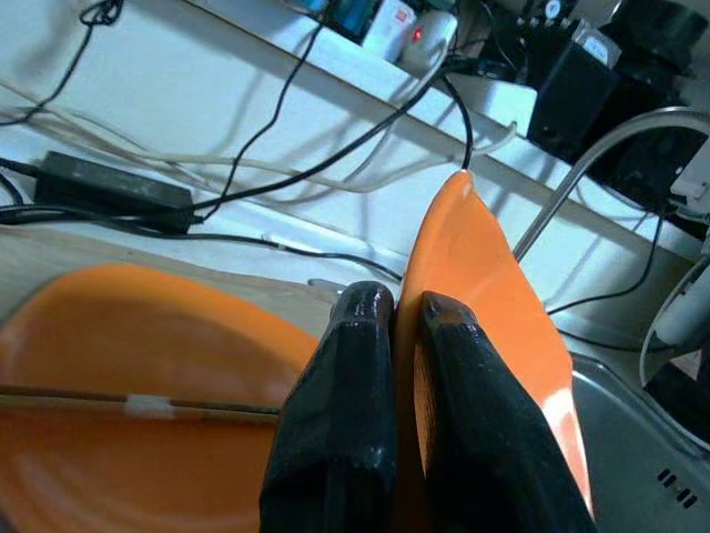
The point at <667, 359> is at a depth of 68.7 cm.
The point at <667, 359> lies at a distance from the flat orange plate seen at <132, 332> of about 74.1 cm.
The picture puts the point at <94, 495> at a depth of 19.9 cm.
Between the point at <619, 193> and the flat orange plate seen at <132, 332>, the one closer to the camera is the flat orange plate seen at <132, 332>.
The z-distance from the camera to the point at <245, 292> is 40.7 cm.
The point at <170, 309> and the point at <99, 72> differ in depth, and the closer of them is the point at <170, 309>.
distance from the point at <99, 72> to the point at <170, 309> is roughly 25.3 cm
